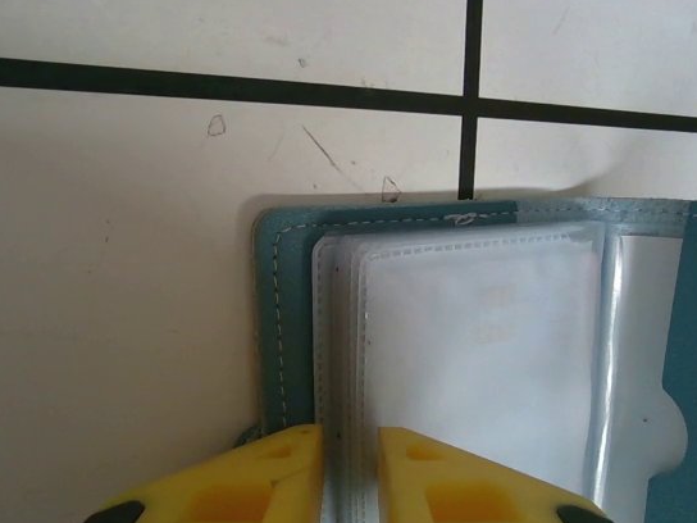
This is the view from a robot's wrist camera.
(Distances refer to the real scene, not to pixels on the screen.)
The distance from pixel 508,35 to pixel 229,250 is 0.07 m.
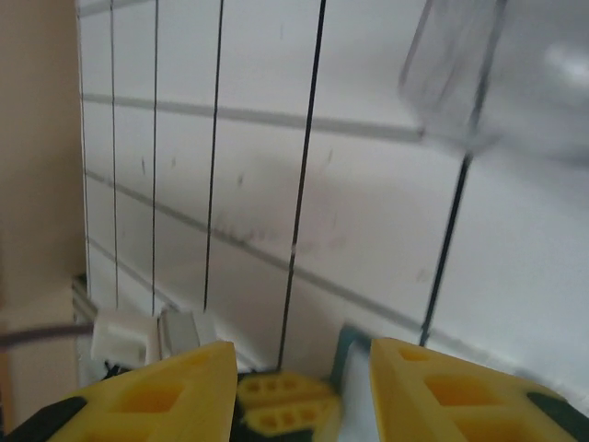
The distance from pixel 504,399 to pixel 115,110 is 0.46 m.
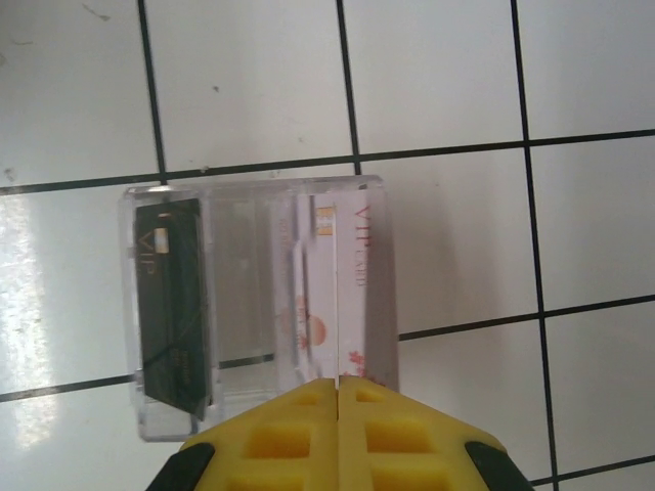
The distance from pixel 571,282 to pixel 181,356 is 0.22 m.
